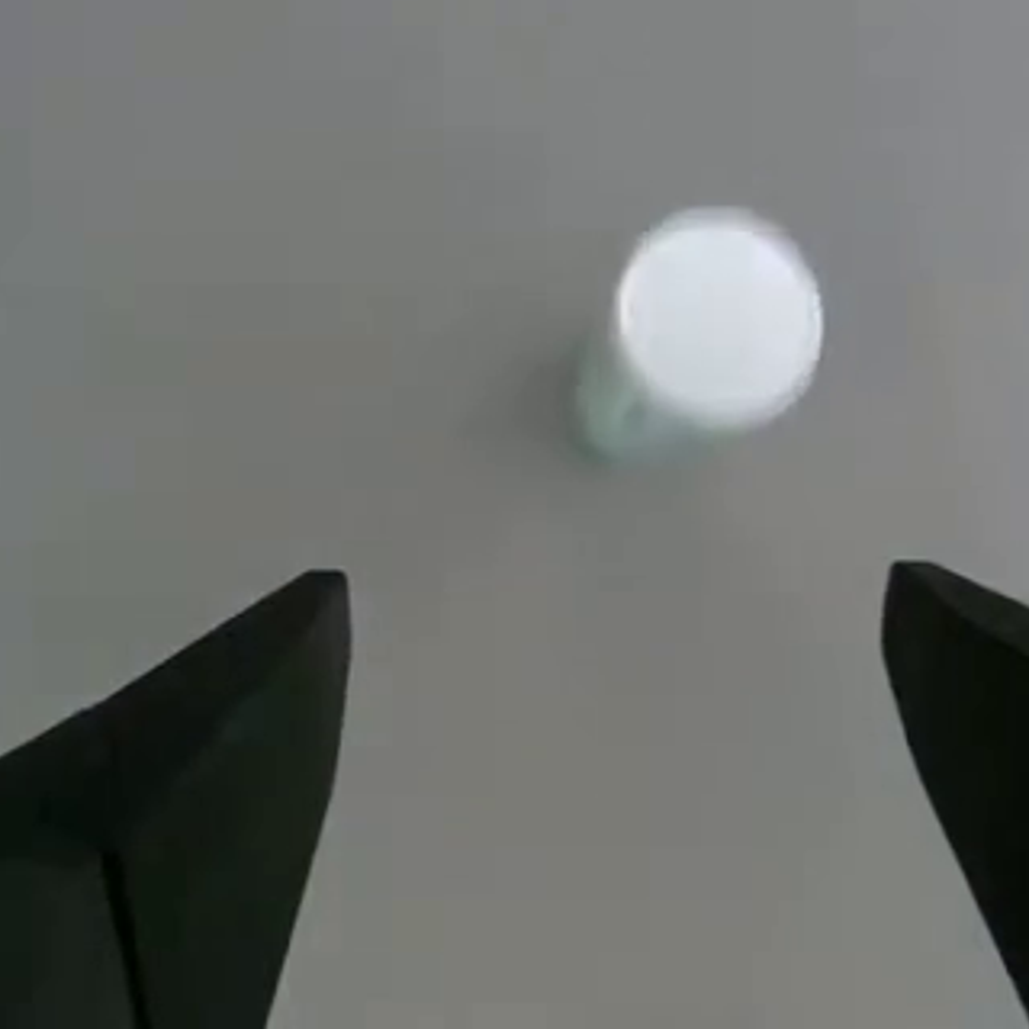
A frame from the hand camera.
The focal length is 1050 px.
Operator: To pick up the white cap @ (715, 316), how wide is it across? (Unit: centimetres)
Robot: 2.5cm.
Operator: Find the distance between the white cap @ (715, 316) and the camera.
1) 5.7cm 2) 8.4cm 3) 3.9cm 4) 12.3cm
Robot: 4
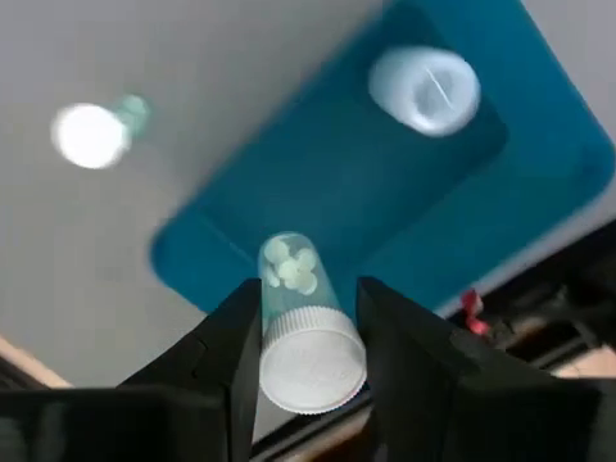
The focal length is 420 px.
Operator: Find the distance between the white cap @ (312, 361) and the camera.
1) 9.0cm 2) 15.2cm 3) 25.8cm 4) 43.7cm
Robot: 1
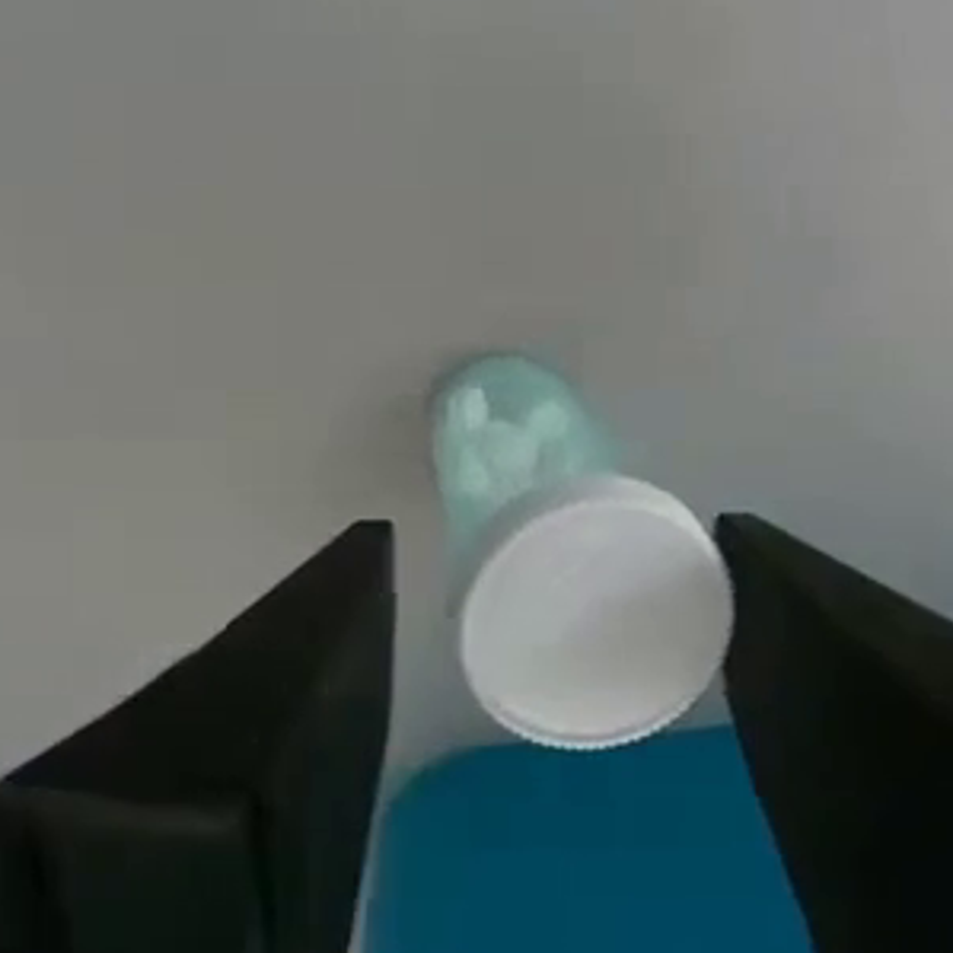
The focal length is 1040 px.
Operator: Find the distance between the white cap @ (597, 610) and the camera.
1) 8.8cm 2) 5.4cm
Robot: 1
